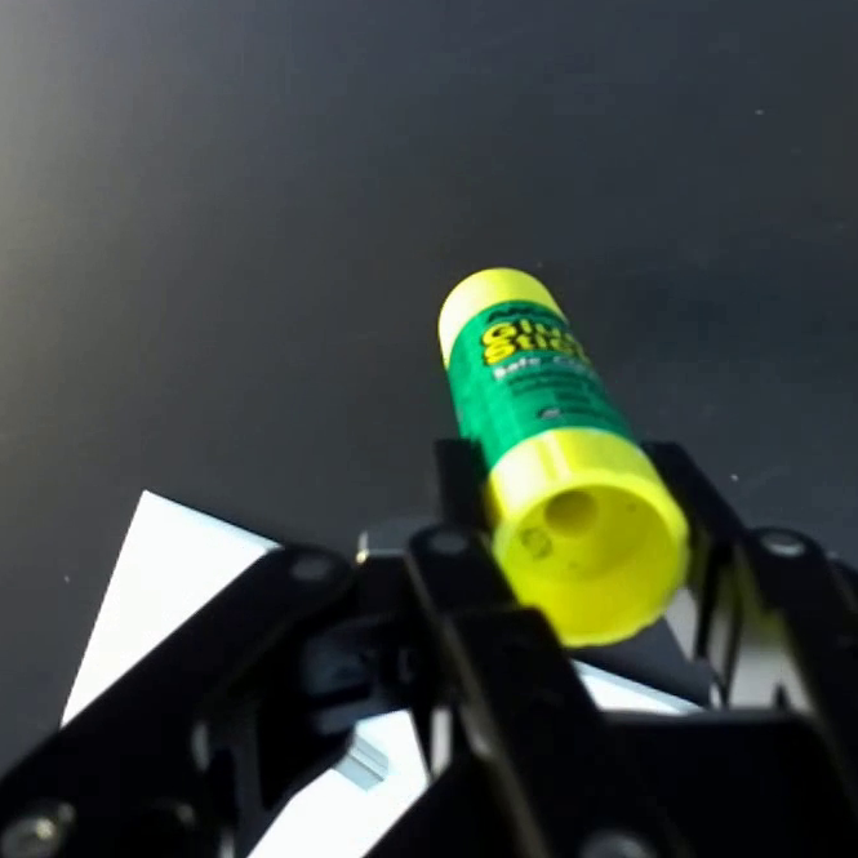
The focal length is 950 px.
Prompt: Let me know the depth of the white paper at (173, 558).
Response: 302 millimetres.

